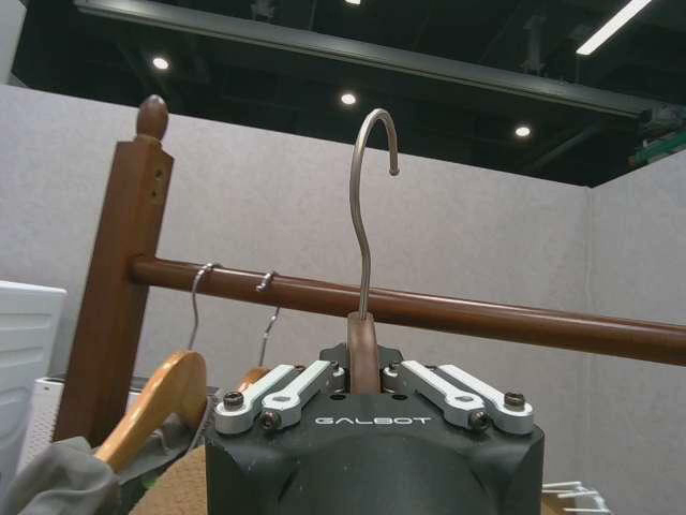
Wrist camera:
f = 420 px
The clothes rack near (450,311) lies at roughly 28.9 cm from the camera.
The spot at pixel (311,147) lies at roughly 191.1 cm from the camera.
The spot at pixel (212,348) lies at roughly 176.9 cm from the camera.
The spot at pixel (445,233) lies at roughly 194.1 cm from the camera.
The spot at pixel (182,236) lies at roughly 183.5 cm from the camera.
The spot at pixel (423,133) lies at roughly 495.7 cm from the camera.
